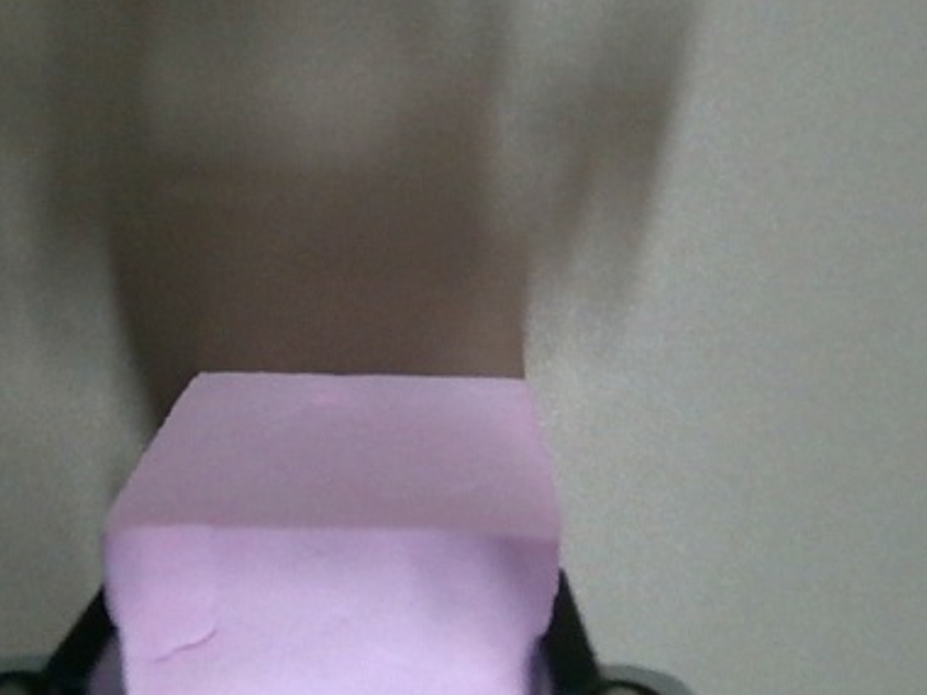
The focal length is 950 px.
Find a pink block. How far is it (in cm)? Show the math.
Pixel: (335, 545)
Edges: (113, 614), (547, 614)
Apparent size = 547 - 113 = 434 px
Real size ≈ 6.1 cm
Depth = focal length · real size / apparent size = 950 · 6.1 / 434 = 13.4 cm
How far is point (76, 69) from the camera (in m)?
0.155
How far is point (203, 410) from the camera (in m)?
0.163
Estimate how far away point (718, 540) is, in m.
0.198
